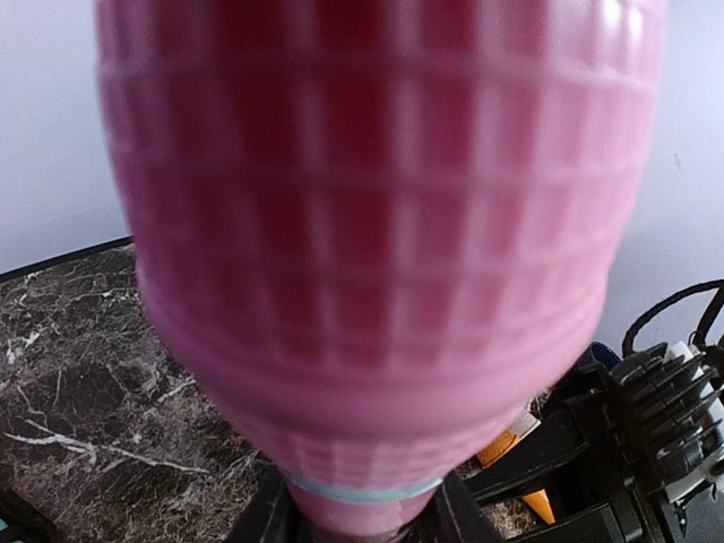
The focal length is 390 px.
Estimate depth: the spot at [62, 89]. I need it in centimetres. Roughly is fine. Number only.

26

Find the distance between the spot at [50, 257] and the camera. I need it in centimetres. Roughly is fine. Number only.

36

So how much further back is the spot at [92, 163] than the spot at [632, 446], then (centimetres)? Roughly is fine. Number only.

22

Give the 3D distance separating the spot at [542, 450] and the spot at [632, 446]. I need it in centimetres. Roughly is fine. Number only.

4

From this vantage point, how far off is the spot at [618, 291] (centimetres)? Roughly is fine. Number only.

56

